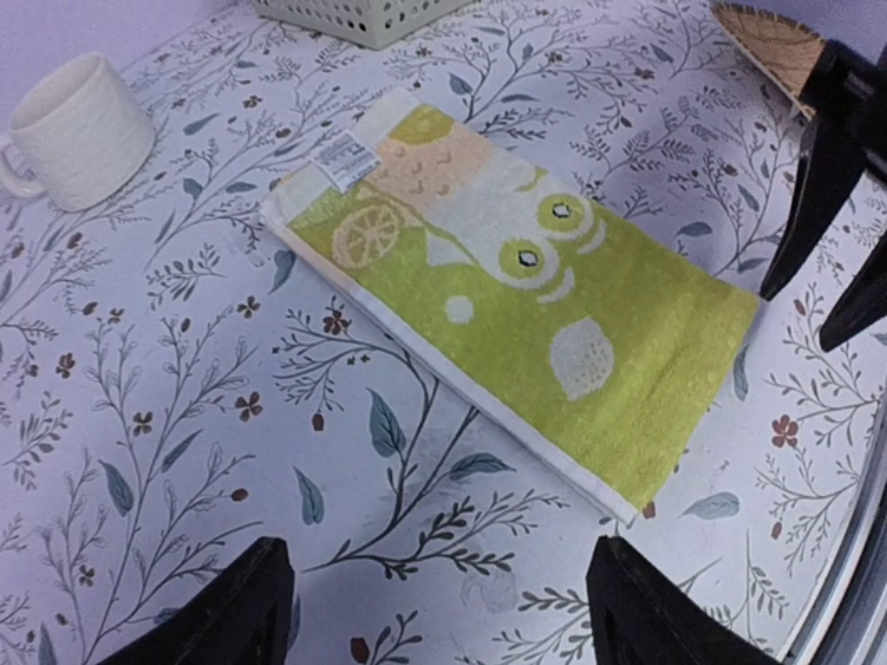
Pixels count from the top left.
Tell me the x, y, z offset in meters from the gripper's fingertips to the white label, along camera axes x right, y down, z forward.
-0.052, -0.144, 0.155
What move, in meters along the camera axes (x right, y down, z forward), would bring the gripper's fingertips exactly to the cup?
-0.239, -0.181, 0.140
